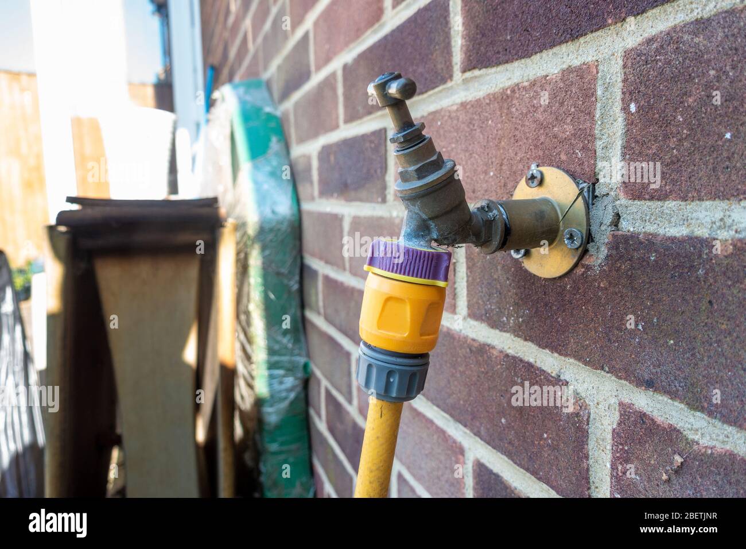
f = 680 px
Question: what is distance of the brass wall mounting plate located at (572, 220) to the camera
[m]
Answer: 0.381 m.

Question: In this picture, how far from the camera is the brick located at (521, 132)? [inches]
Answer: That's 16.2 in.

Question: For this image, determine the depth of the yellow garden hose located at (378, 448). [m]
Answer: About 0.379 m from the camera.

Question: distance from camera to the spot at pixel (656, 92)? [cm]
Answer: It's about 33.0 cm away.

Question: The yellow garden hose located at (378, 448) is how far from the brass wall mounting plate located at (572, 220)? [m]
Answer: Just about 0.168 m.

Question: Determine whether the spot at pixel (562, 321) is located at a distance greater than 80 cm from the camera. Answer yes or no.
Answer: no

